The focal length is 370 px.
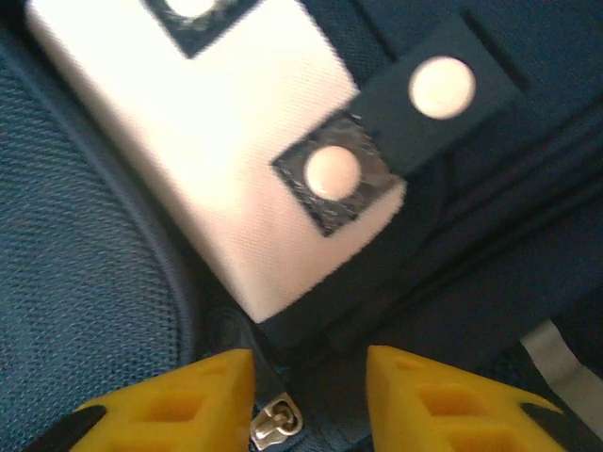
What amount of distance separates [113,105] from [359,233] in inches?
2.85

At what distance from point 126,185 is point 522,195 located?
102 mm

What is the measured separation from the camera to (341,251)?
9.7cm

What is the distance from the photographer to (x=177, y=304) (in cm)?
9.3

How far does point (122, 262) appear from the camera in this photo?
0.306 feet

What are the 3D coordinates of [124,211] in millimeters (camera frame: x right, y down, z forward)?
(-44, -5, 93)

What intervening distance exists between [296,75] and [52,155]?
6.5cm

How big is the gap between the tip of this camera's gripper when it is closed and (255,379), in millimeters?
17

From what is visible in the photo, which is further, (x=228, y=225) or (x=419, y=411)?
(x=228, y=225)

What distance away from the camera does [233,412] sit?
72mm

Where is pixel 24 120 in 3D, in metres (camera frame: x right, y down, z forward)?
(-0.070, -0.028, 0.093)

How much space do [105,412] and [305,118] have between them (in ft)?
0.248

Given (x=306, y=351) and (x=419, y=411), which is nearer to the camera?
(x=419, y=411)

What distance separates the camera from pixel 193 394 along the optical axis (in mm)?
70

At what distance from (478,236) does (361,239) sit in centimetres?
3.1

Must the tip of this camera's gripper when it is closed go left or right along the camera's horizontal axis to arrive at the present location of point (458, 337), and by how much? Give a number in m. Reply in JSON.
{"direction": "right", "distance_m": 0.041}

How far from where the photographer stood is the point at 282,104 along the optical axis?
94mm

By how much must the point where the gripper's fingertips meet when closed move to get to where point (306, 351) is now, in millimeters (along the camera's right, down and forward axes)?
(-1, 0, 11)

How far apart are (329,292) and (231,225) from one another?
0.102ft

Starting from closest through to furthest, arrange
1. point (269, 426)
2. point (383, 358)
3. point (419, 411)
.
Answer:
point (419, 411)
point (383, 358)
point (269, 426)

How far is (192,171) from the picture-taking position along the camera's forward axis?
0.317ft

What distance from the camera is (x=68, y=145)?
0.093 metres

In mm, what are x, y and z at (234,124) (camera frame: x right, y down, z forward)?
(-17, -27, 95)

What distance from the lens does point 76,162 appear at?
0.093 meters

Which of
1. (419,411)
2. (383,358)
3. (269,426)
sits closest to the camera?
(419,411)

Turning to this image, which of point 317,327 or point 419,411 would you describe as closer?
point 419,411
